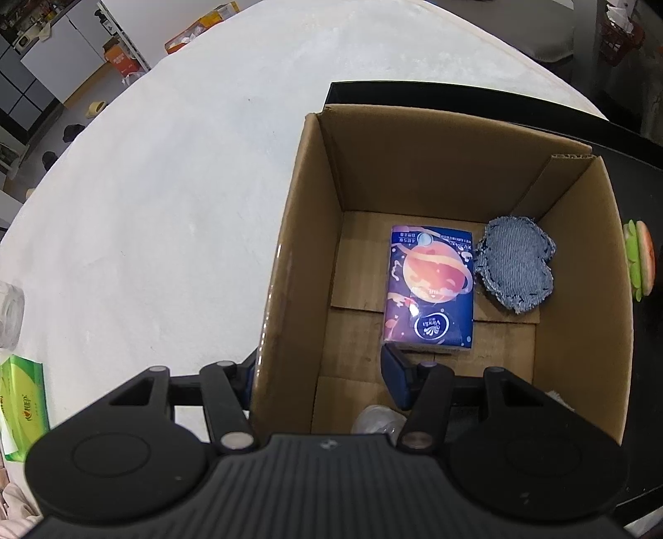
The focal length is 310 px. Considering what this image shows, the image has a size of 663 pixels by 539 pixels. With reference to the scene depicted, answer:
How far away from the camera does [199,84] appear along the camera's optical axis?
1.102ft

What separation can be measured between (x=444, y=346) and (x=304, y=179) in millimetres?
110

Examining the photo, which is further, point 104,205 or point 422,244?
point 104,205

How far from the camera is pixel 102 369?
0.748 ft

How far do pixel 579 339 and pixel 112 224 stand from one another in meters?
0.419

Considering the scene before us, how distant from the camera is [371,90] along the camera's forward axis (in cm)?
23.0

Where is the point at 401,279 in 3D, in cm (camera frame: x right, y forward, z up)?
(4.1, 16.6, -0.1)

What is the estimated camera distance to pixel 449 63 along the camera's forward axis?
0.257 metres

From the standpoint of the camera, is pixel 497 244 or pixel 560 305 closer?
pixel 560 305

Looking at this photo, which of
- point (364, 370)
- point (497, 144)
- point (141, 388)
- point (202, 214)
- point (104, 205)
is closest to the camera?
point (141, 388)

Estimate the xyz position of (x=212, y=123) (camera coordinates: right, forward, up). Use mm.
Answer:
(-128, 297, 172)

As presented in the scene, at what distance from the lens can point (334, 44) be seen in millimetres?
304

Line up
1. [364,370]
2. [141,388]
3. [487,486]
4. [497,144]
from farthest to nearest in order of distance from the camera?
[364,370] → [497,144] → [141,388] → [487,486]

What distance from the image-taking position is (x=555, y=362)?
0.135 m

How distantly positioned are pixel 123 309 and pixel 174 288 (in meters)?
0.066

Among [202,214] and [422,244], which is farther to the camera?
[202,214]

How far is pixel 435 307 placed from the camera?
0.514 ft

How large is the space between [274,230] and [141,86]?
17.14 inches

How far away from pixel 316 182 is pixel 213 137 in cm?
21.3

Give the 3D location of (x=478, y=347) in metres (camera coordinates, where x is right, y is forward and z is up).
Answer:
(0.095, 0.173, -0.044)

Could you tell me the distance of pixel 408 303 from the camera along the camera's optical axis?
0.524ft

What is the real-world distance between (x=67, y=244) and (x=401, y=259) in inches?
16.28

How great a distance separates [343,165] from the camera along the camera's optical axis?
0.165 meters
